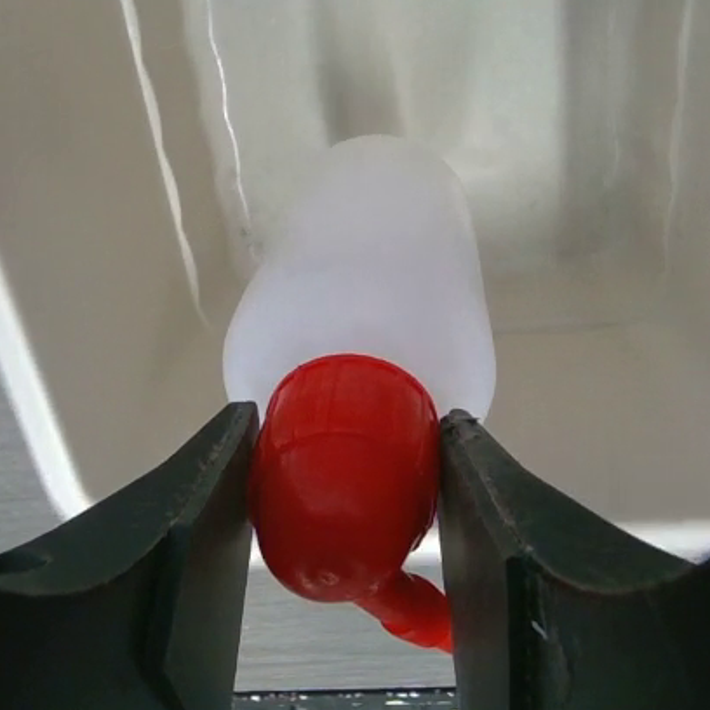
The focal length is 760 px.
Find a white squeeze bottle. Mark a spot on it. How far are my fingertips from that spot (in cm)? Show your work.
Where the fingertips would meet: at (342, 415), depth ≈ 14.9 cm
White squeeze bottle: at (348, 428), depth ≈ 12.3 cm
Forward = object depth − fingertip depth = 12.3 − 14.9 = -2.6 cm
Right of the fingertips ≈ 0.2 cm
Down from the fingertips ≈ -0.1 cm
Straight-line distance = √(forward² + right² + down²) = √((-2.6)² + 0.2² + (-0.1)²) = 2.6 cm
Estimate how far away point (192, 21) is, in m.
0.281
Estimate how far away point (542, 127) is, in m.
0.293
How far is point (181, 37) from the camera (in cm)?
27.9
